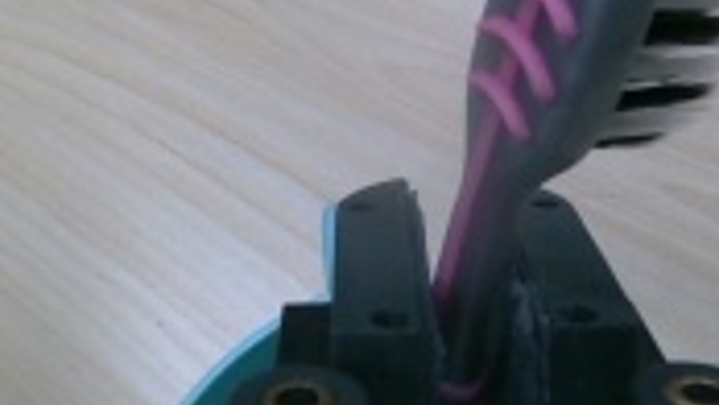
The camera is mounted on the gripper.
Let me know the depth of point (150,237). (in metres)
Roughly 0.279 metres
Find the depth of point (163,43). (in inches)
Roughly 13.0 inches
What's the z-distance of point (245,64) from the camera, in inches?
Roughly 12.4 inches
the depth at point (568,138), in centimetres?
Roughly 8.1 centimetres
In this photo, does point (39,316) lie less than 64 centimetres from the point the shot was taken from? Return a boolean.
True
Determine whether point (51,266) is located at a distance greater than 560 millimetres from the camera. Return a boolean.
False
